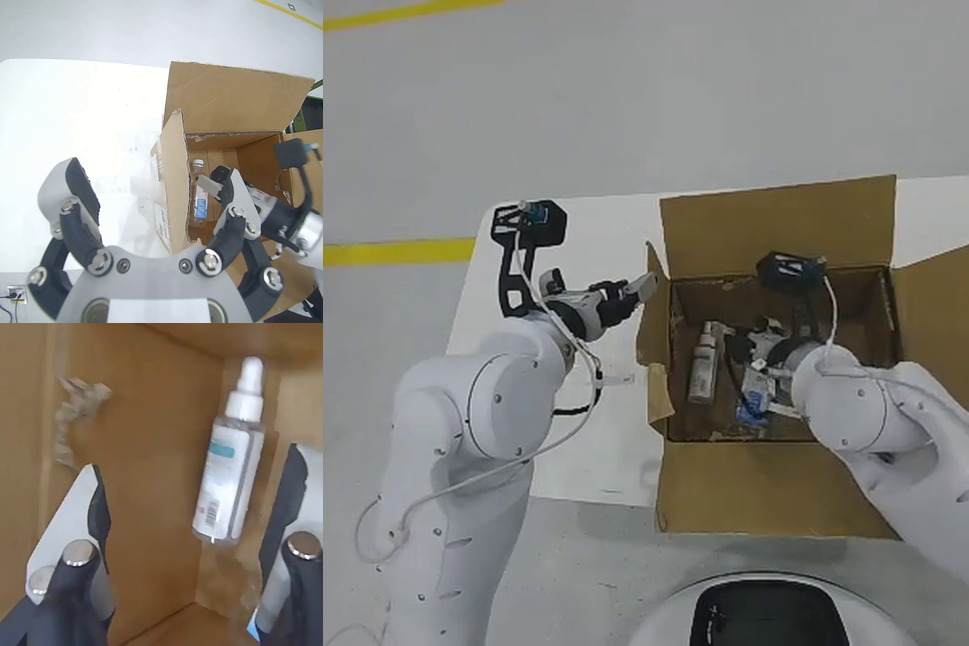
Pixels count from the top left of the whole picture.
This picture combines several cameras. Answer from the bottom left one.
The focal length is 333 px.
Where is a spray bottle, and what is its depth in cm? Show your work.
Pixel: (230, 466)
Edges: (209, 445), (261, 455)
Size in pixels = √((261 − 209)² + (455 − 445)²) = 53 px
Actual size ≈ 4.0 cm
Distance from the camera = focal length × actual size / size in pixels = 333 × 4.0 / 53 = 25.1 cm
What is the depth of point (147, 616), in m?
0.252
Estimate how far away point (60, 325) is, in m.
0.162
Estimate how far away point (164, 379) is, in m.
0.221
